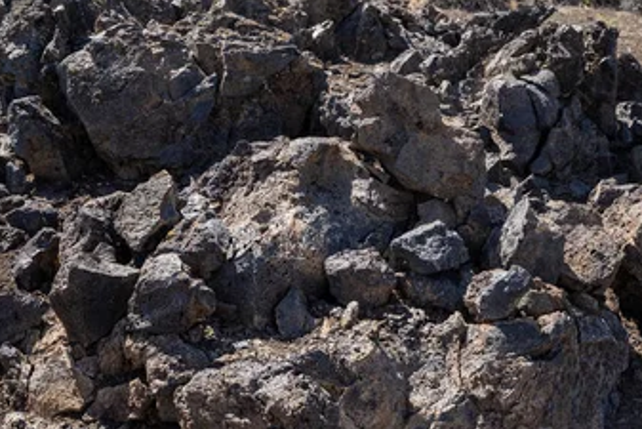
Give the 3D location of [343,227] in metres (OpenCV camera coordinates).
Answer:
(0.14, 0.08, 4.80)

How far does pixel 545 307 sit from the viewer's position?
425 centimetres

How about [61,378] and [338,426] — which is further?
[61,378]

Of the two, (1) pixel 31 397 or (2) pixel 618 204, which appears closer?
(1) pixel 31 397

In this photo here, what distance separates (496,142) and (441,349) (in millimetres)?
2803

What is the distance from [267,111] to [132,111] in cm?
103

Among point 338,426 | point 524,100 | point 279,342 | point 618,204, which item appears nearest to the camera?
point 338,426

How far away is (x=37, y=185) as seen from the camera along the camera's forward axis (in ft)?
20.5

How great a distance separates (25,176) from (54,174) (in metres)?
0.23

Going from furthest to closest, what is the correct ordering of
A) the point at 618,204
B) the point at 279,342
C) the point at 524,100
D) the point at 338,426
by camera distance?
the point at 524,100 > the point at 618,204 > the point at 279,342 > the point at 338,426

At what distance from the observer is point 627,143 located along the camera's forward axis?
7.24 metres

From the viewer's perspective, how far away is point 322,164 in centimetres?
502

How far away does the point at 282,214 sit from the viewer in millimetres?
4752

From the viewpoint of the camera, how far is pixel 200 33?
22.6ft

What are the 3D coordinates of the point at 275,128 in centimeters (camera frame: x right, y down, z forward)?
(-35, -67, 604)

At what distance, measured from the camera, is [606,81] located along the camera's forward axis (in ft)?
23.5

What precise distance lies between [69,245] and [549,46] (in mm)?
4563

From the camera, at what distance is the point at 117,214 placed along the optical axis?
193 inches

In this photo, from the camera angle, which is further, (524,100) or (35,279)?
(524,100)

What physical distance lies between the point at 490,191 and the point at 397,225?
101 centimetres

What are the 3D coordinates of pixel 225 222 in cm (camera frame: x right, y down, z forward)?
(-59, 4, 490)

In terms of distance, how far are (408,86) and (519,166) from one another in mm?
1798

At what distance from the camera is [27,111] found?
6.25 metres
